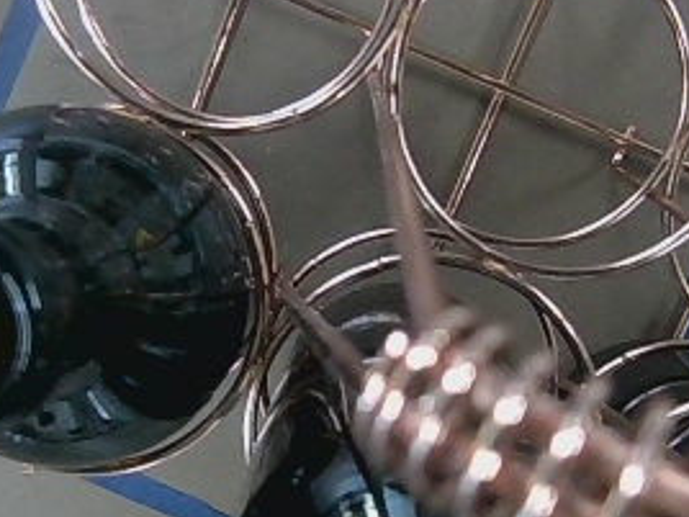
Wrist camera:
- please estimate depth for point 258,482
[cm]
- The depth is 20.6 centimeters.
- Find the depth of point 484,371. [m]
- It's roughly 0.130 meters from the lens.
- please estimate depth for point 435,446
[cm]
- 13.4 centimeters.
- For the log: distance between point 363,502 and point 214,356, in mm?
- That's roughly 59 millimeters.
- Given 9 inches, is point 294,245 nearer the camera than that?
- no
